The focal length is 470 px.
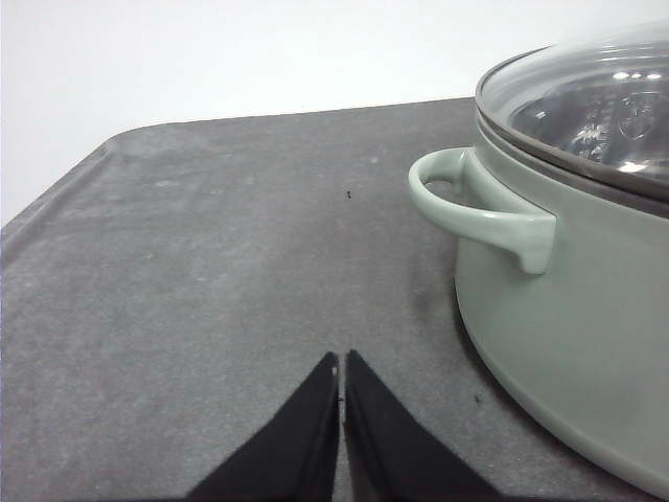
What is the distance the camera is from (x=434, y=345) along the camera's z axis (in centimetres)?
29.4

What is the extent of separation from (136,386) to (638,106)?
0.359 m

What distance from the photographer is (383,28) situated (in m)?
0.662

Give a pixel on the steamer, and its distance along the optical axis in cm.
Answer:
(564, 315), 17.8 cm

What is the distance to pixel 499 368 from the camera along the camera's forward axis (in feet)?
0.774

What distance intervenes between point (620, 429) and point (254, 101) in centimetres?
65.8

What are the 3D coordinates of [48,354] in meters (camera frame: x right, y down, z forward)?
(-0.200, 0.069, 0.319)

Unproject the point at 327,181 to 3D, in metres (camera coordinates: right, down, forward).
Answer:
(-0.022, -0.075, 0.513)

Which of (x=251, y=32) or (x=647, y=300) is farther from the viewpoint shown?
(x=251, y=32)

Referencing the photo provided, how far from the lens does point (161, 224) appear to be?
0.462 metres

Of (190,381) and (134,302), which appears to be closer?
(190,381)

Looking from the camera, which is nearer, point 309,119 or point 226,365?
point 226,365

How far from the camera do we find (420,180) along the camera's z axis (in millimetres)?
206

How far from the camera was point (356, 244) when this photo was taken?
40.0 centimetres

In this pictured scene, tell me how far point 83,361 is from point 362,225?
23.8 centimetres

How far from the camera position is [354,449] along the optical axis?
4.01 inches

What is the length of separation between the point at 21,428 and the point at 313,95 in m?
0.569

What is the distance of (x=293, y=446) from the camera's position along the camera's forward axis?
0.082 m
